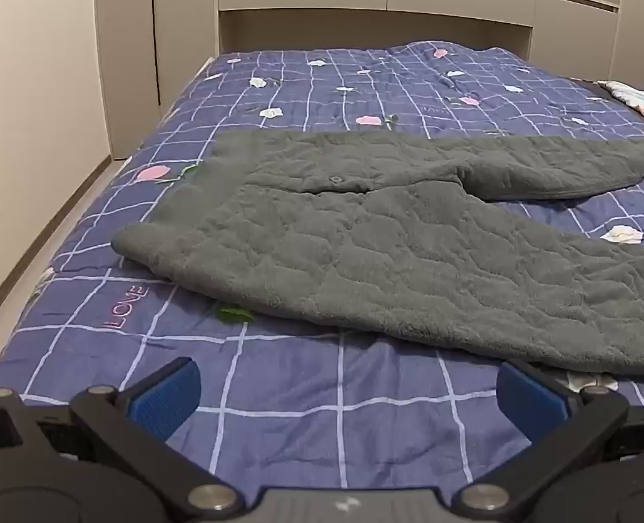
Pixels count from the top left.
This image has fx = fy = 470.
The purple checked floral quilt at pixel x=345, y=117 lies at roughly 72.9 cm from the camera.
Along the camera's viewing axis, the point at x=109, y=221 is 44.3 cm out.
From the lens, the point at x=8, y=109 is about 112.0 cm away.
The camera sees the point at x=238, y=195 at a depth of 41.8 cm.
The picture puts the point at x=603, y=176 at a depth of 50.8 cm.
Out of the point at x=586, y=340 and the point at x=30, y=41, the one further from the camera is the point at x=30, y=41.
